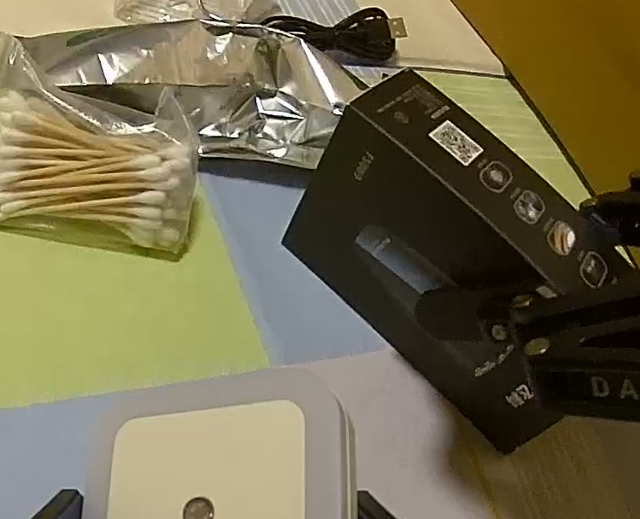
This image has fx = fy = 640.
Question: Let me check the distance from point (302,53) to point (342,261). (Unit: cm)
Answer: 9.8cm

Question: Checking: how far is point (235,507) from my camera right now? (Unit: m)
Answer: 0.121m

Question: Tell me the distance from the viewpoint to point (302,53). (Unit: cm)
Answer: 27.3cm

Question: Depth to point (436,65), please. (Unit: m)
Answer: 0.391m

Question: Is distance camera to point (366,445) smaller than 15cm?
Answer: nope

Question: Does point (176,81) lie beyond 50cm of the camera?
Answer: nope

